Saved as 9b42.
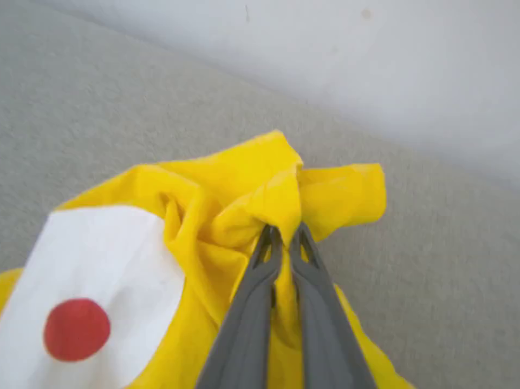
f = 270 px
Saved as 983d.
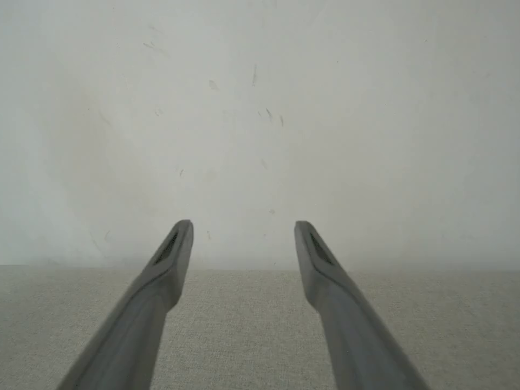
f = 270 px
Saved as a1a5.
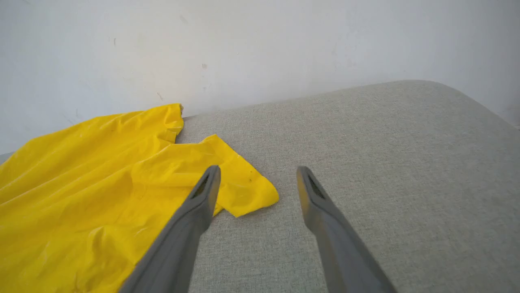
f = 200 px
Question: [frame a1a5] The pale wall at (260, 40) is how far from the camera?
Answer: 379 mm

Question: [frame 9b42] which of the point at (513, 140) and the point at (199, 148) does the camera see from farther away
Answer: the point at (513, 140)

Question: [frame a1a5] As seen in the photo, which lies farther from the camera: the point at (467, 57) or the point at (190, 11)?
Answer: the point at (467, 57)

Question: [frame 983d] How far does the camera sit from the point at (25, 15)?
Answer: 383 mm

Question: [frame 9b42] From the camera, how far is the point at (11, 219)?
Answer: 179 mm

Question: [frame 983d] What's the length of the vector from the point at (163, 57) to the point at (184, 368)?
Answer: 392 mm

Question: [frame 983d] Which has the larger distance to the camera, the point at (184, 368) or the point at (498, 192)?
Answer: the point at (498, 192)

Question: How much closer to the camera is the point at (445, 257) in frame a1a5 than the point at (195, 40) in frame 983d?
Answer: 229 mm

